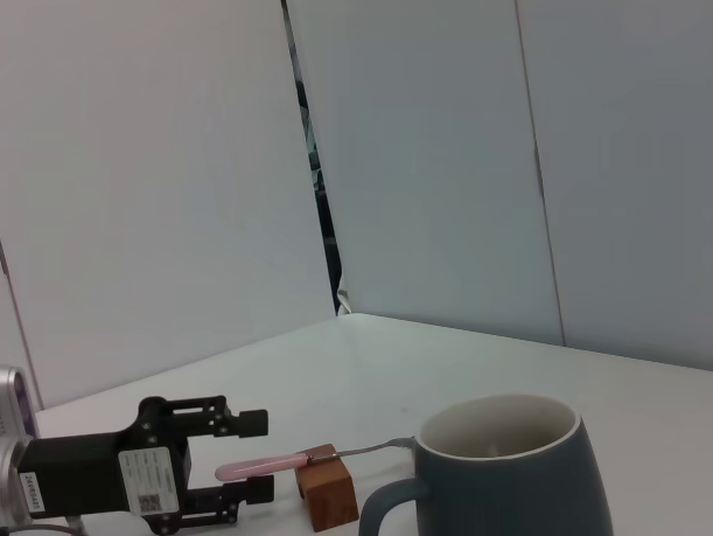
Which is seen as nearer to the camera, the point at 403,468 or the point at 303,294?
the point at 403,468

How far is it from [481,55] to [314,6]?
346mm

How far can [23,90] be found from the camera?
0.849 metres

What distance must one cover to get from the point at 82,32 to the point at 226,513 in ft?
2.150

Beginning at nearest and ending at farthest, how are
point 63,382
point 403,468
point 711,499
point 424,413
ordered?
point 711,499 < point 403,468 < point 424,413 < point 63,382

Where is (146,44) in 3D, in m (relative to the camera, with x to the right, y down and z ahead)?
(-0.269, -0.286, 0.920)

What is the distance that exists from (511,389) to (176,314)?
19.53 inches

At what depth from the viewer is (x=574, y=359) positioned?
2.251 feet

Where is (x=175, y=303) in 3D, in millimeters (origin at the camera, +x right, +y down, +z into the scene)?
(-241, 47, 952)

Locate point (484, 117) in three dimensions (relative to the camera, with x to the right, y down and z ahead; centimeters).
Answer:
(13.6, -16.0, 74.9)

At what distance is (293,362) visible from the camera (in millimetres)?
863

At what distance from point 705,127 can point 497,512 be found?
15.09 inches

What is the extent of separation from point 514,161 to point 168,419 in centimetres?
44.6

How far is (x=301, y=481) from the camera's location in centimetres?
45.1

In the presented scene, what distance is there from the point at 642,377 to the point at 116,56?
718mm

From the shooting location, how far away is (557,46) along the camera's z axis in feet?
2.121

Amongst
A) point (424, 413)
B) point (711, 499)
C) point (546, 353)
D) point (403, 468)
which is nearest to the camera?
point (711, 499)

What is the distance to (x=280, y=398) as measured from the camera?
734mm

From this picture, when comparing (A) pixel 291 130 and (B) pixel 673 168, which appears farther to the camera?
(A) pixel 291 130

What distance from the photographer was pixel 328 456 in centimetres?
47.3

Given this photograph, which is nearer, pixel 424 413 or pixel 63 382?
pixel 424 413

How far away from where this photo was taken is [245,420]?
0.478 meters

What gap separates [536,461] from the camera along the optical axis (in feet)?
0.987
